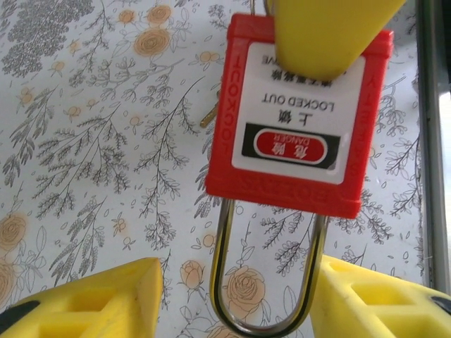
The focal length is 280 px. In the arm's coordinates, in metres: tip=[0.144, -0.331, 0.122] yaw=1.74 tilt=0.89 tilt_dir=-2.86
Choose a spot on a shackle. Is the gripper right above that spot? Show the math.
Shackle: at (223, 240)
Going straight down, the gripper lands at: (233, 269)
Gap right in the image ≈ 0.001 m
Gap up in the image ≈ 0.005 m
Image right, in the arm's axes = (cos(yaw), sin(yaw)) = (cos(1.74), sin(1.74)) = (-0.168, 0.986)
Image up, in the arm's axes = (-sin(yaw), cos(yaw)) = (-0.986, -0.168)
Move = gap right × image right + gap up × image up = 0.001 × (-0.168, 0.986) + 0.005 × (-0.986, -0.168) = (-0.005, 0.000) m
Target = tip + move = (0.144, -0.331) + (-0.005, 0.000) = (0.139, -0.331) m
Length of the move = √((-0.005)² + 0.000²) = 0.005 m
Lined up (within 0.02 m)? 0.005 < 0.02, so yes
